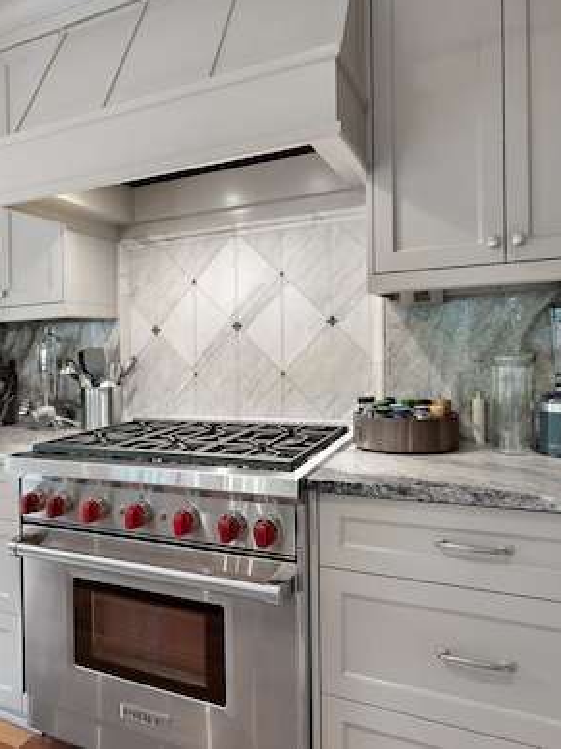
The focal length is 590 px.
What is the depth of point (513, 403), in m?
1.742
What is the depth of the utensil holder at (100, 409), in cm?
243.9
